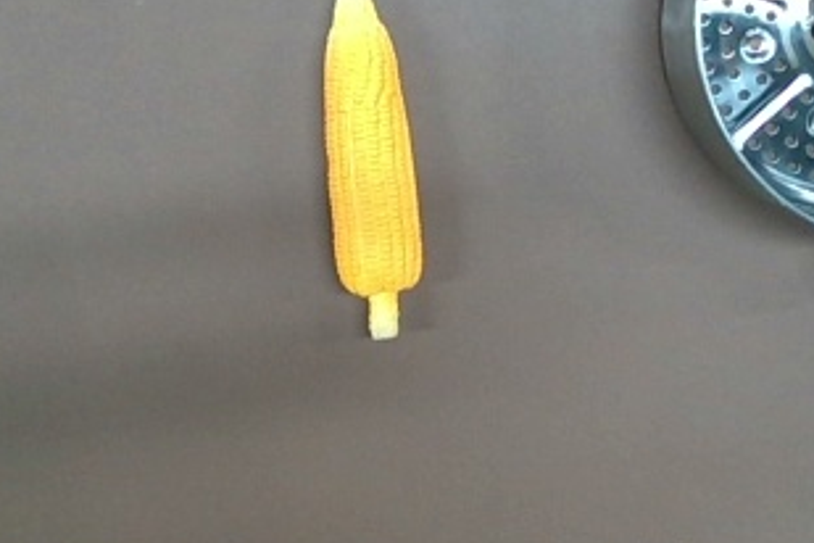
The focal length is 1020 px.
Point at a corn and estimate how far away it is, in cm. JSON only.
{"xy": [375, 175], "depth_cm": 57.0}
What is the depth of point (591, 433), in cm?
63.5
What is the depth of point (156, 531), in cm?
64.9
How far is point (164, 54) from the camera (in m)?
0.604
